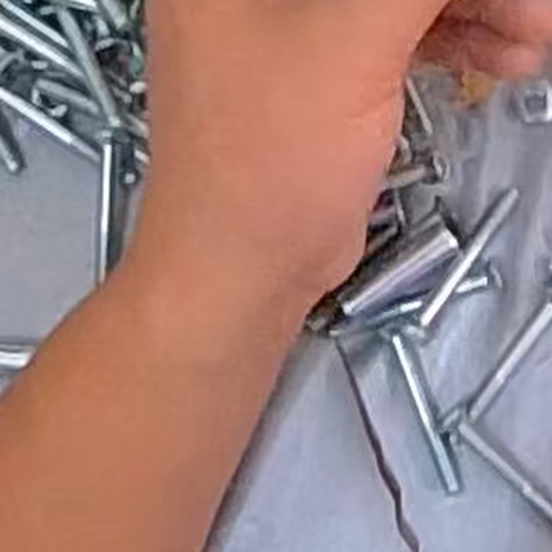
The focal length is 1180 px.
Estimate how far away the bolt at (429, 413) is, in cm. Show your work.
Opposite edges: (399, 333), (456, 494)
True span ≈ 5.1 cm
Span in pixels = √((456 - 399)² + (494 - 333)²) = 171 px
Depth = focal length × true span / span in pixels = 1180 × 5.1 / 171 = 35.2 cm
